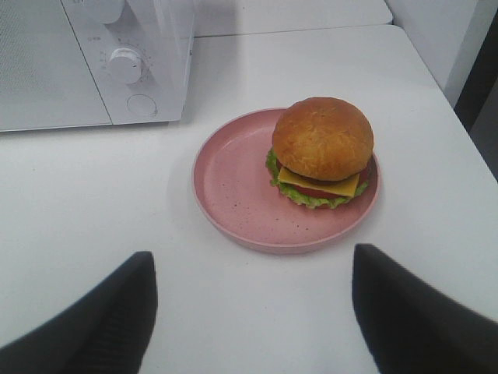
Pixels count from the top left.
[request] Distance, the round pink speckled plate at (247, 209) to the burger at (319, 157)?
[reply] Straight line: 10.9 centimetres.
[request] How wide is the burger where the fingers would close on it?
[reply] Maybe 11.3 centimetres.
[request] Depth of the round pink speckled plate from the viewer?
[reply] Looks like 42.7 centimetres.
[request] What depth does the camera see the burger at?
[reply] 35.9 centimetres or so.
